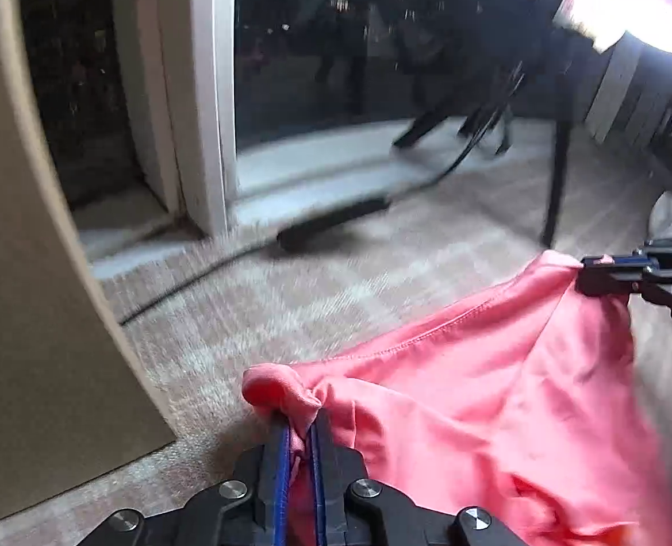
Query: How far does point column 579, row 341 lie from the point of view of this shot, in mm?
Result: 164
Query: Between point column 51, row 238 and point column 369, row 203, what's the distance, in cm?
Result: 17.8
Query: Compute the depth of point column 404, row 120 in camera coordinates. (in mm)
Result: 327
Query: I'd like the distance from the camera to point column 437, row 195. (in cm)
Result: 28.4
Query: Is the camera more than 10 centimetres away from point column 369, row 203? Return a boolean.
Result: true
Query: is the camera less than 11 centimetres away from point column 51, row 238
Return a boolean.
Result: true
